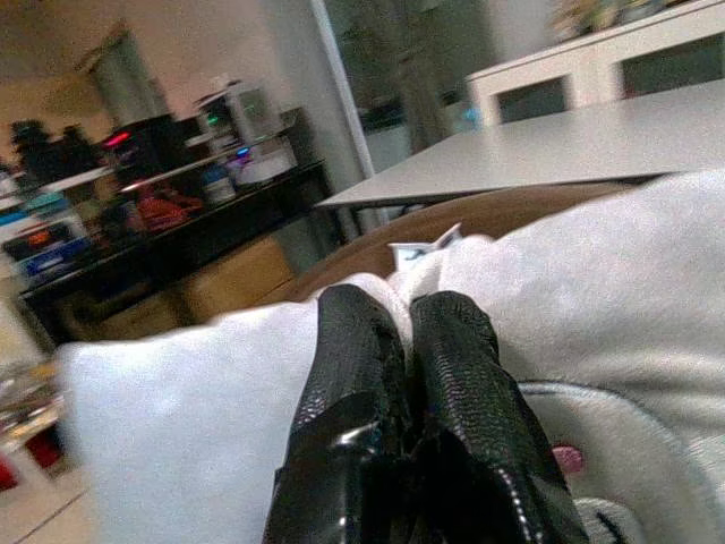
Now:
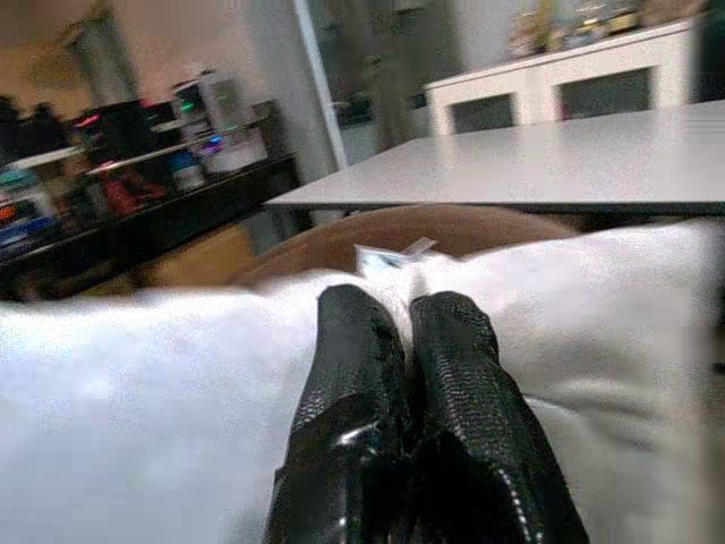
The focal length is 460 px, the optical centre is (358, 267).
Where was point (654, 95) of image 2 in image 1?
out of view
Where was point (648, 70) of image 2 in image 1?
out of view
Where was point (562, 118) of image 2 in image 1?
[623, 96]
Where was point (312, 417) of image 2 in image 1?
on the gripper
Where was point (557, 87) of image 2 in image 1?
[617, 65]
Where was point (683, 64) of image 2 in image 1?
out of view
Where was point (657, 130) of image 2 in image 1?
out of view
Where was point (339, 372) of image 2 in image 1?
on the gripper
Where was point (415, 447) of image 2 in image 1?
on the gripper
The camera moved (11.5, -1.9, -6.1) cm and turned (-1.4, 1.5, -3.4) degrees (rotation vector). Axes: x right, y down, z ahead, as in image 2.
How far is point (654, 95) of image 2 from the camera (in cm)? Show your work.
Match in image 1: out of view, so can't triangulate
Depth by eye ≈ 102.5 cm
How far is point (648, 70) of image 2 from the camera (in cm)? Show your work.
Match in image 1: out of view, so can't triangulate
Depth by eye ≈ 101.2 cm
